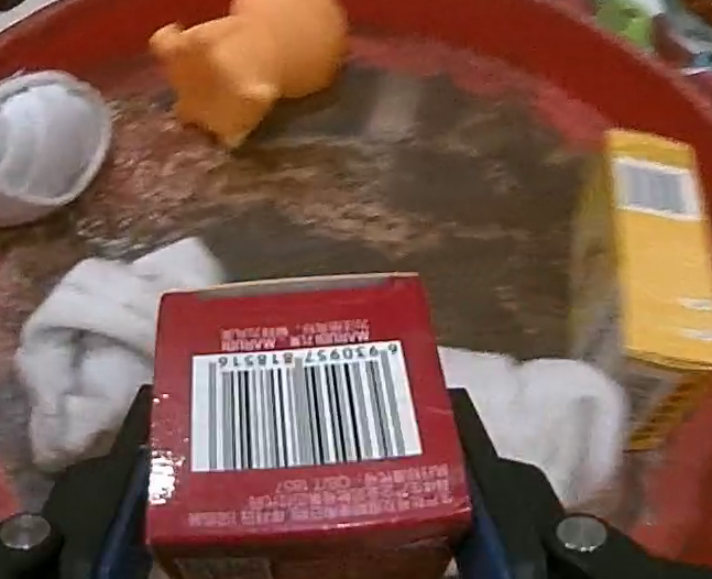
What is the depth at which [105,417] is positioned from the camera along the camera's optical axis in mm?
171

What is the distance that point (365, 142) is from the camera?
27.9cm

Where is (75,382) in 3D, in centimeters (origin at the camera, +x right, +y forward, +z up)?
(-7.8, 17.6, -2.8)

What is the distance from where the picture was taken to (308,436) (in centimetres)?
9.4

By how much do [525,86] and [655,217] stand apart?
0.140m

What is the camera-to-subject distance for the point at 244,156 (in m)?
0.268

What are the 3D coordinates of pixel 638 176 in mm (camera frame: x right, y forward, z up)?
(93, 203, 35)

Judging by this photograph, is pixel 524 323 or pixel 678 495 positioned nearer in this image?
pixel 678 495

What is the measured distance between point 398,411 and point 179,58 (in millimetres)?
198

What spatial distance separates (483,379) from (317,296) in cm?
7.3

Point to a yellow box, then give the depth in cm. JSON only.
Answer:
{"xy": [659, 264], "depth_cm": 18.1}

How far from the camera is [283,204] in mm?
255

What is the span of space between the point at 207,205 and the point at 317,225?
4.3cm

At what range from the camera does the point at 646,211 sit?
0.633ft

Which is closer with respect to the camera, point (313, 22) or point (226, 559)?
point (226, 559)

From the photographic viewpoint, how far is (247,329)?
103 mm

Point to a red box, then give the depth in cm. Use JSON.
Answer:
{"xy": [307, 429], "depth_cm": 9.4}

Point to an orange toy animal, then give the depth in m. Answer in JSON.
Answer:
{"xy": [252, 44], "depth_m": 0.259}

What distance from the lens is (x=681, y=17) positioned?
1.223ft

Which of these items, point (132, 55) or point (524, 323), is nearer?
point (524, 323)

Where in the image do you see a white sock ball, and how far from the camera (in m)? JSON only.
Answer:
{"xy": [26, 143], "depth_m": 0.215}
